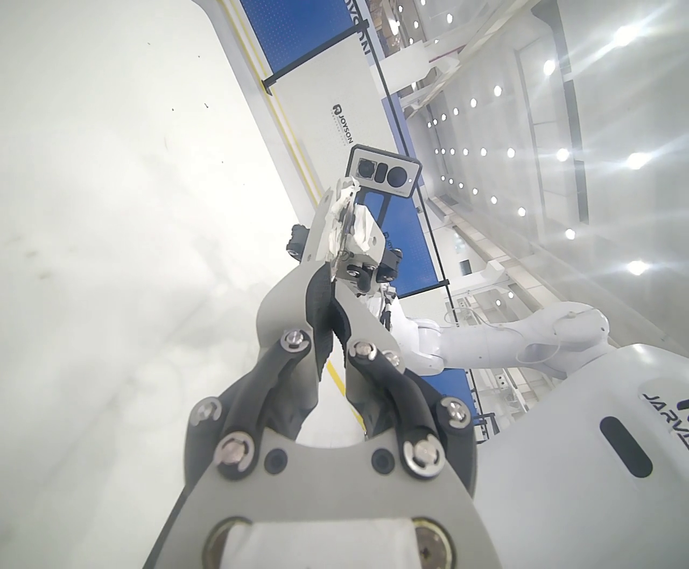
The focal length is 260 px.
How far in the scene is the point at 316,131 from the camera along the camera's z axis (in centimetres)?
282.3

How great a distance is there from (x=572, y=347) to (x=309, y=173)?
3.09m

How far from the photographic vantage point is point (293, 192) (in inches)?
103.15

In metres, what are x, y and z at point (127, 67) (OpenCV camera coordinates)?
(-0.256, -0.267, 0.288)

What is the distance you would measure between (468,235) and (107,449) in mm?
8140

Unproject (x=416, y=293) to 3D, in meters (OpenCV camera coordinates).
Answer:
(1.137, 0.136, 3.559)

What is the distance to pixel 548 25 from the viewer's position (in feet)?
11.14

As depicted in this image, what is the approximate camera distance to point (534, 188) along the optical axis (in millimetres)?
5110

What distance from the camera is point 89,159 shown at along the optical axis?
22.4 centimetres

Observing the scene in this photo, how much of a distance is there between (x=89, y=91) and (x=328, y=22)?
3.13 metres

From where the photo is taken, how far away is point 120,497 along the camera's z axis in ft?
0.59

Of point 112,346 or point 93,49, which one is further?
point 93,49

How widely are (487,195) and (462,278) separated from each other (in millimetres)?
2467

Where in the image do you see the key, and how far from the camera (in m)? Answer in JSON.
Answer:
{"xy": [342, 245], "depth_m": 0.143}

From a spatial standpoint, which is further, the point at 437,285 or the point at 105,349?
the point at 437,285

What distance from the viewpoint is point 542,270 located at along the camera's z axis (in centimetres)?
554.8

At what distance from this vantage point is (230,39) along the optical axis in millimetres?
2294

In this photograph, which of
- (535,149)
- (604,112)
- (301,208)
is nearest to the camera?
(301,208)
